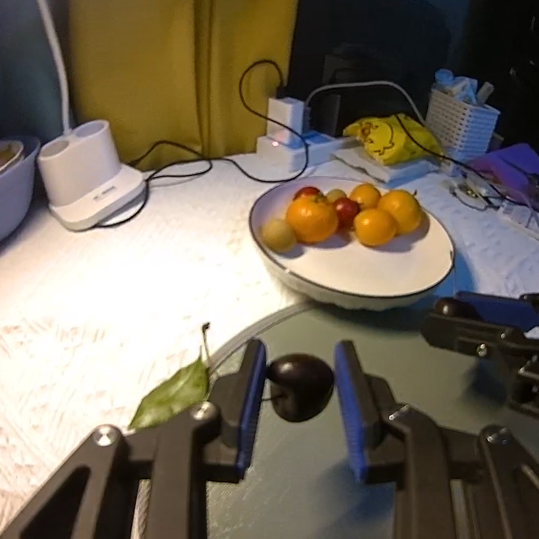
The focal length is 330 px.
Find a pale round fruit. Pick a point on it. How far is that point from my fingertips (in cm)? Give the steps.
Where the fingertips would meet: at (297, 354), depth ≈ 13.1 cm
Pale round fruit: at (278, 234), depth ≈ 25.5 cm
Ahead = object depth - fingertip depth = 25.5 - 13.1 = 12.4 cm
Right of the fingertips ≈ -1.5 cm
Down from the fingertips ≈ -6.2 cm
Straight-line distance = sqrt(ahead^2 + right^2 + down^2) = sqrt(12.4^2 + (-1.5)^2 + (-6.2)^2) = 13.9 cm
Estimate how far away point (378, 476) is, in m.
0.07
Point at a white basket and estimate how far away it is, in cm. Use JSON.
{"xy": [464, 129], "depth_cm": 43.9}
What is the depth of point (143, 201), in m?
0.32
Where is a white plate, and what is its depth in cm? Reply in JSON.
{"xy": [342, 273], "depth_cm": 25.9}
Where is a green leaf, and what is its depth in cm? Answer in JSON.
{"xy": [186, 388], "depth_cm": 17.2}
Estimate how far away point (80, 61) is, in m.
0.24
